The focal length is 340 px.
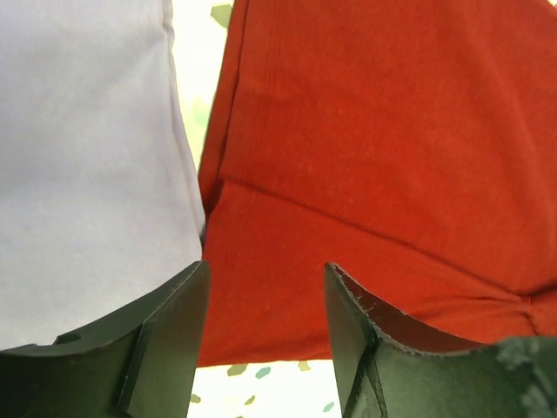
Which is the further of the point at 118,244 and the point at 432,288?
the point at 432,288

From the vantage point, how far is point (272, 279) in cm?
26.3

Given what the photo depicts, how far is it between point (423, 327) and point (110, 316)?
0.078 m

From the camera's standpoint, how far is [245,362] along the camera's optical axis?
0.930 ft

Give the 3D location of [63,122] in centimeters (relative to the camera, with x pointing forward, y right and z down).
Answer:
(16.9, -11.1, -4.5)

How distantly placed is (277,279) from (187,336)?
0.513ft

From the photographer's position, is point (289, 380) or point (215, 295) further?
point (289, 380)

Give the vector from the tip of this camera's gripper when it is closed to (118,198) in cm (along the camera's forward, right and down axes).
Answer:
(4.3, -8.6, -3.2)

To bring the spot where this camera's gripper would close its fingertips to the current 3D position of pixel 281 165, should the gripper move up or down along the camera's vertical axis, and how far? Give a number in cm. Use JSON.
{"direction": "up", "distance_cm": 5.7}

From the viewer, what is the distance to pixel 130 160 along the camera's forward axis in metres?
0.185

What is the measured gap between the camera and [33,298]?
19.2 centimetres

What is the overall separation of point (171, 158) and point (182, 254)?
64 millimetres

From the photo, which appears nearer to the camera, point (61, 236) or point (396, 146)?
point (61, 236)

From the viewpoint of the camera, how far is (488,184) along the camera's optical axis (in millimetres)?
324

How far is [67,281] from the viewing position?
0.197m

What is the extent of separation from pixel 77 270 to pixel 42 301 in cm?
2.6

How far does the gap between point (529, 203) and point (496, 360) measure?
15.62 inches

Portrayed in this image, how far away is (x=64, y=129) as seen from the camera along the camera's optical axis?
0.560 ft

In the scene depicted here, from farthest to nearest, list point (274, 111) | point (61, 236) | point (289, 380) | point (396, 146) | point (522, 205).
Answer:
point (522, 205), point (289, 380), point (396, 146), point (274, 111), point (61, 236)

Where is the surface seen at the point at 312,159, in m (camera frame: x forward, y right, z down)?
(0.250, 0.020, -0.038)

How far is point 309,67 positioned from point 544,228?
33.5cm

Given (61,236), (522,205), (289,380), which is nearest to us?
(61,236)

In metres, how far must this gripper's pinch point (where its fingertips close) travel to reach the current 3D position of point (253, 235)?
0.099

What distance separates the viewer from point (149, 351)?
7.9 centimetres

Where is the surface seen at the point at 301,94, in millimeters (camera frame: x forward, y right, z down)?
(232, 12, -80)

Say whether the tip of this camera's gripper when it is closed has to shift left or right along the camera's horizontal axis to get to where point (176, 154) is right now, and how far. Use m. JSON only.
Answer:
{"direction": "left", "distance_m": 0.053}

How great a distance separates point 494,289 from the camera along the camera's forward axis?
37.3 centimetres
